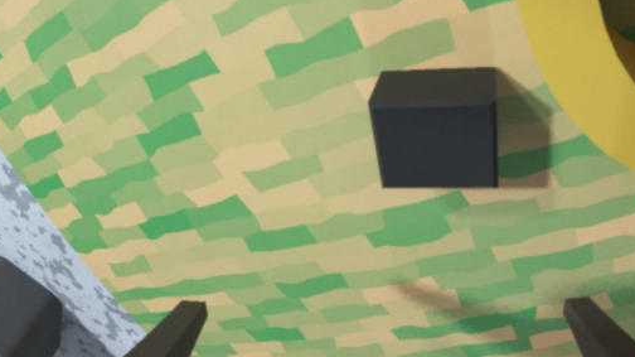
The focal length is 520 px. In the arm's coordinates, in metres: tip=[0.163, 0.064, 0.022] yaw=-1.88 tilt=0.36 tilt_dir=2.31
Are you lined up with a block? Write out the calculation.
Block: at (436, 128)
Going straight down, the gripper lands at: (412, 196)
Gap right in the image ~ 0.009 m
Gap up in the image ~ 0.042 m
Image right, in the arm's axes = (cos(yaw), sin(yaw)) = (cos(-1.88), sin(-1.88)) = (-0.304, -0.953)
Image up, in the arm's axes = (-sin(yaw), cos(yaw)) = (0.953, -0.304)
Move = gap right * image right + gap up * image up = 0.009 * (-0.304, -0.953) + 0.042 * (0.953, -0.304) = (0.037, -0.021) m
Goal = tip + move = (0.163, 0.064) + (0.037, -0.021) = (0.200, 0.043) m
Length of the move = sqrt(0.037**2 + (-0.021)**2) = 0.043 m
Lined up (within 0.02 m)? 0.043 >= 0.02, so no
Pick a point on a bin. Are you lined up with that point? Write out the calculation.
Bin: at (6, 328)
Going straight down, the gripper lands at: (412, 196)
Gap right in the image ~ -0.238 m
Gap up in the image ~ -0.110 m
Image right, in the arm's axes = (cos(yaw), sin(yaw)) = (cos(-1.88), sin(-1.88)) = (-0.304, -0.953)
Image up, in the arm's axes = (-sin(yaw), cos(yaw)) = (0.953, -0.304)
Move = gap right * image right + gap up * image up = -0.238 * (-0.304, -0.953) + (-0.110) * (0.953, -0.304) = (-0.032, 0.260) m
Goal = tip + move = (0.163, 0.064) + (-0.032, 0.260) = (0.131, 0.324) m
Length of the move = sqrt((-0.032)**2 + 0.260**2) = 0.262 m
Lined up (within 0.02 m)? 0.262 >= 0.02, so no
